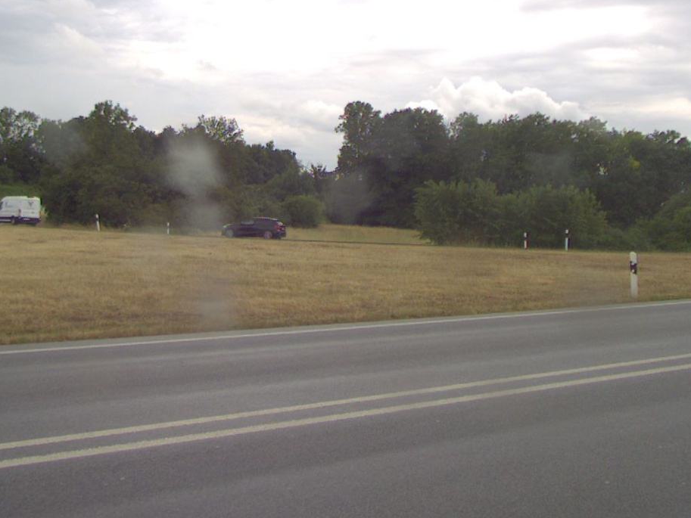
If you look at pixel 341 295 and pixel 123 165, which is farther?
pixel 123 165

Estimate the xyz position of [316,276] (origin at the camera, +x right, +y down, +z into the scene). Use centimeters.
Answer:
(-74, 39, 1825)

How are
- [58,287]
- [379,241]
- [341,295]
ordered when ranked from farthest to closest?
[379,241]
[341,295]
[58,287]

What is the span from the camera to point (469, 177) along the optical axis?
64.8 meters

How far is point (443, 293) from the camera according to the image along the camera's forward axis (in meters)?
16.6

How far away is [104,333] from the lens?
9.35m

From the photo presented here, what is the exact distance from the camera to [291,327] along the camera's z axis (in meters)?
10.4

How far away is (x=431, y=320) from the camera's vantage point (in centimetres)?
1196

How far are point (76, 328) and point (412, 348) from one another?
4.35 meters

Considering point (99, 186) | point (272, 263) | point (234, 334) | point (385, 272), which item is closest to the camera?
point (234, 334)

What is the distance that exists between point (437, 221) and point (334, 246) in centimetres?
3261

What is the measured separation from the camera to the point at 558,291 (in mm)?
17972

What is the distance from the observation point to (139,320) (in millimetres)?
10170

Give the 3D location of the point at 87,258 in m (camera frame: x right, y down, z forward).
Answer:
(-7.89, -0.01, 21.98)

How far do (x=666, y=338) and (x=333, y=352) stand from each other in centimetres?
487

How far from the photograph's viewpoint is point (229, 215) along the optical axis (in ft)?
237

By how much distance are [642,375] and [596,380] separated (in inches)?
25.5

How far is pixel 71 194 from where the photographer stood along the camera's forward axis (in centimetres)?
6842

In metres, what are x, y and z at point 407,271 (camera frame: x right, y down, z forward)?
(1.61, 0.31, 20.78)

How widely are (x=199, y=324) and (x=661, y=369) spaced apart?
580 centimetres

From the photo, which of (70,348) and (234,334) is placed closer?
(70,348)

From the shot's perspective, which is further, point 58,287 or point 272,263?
point 272,263

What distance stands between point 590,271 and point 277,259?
30.1 feet
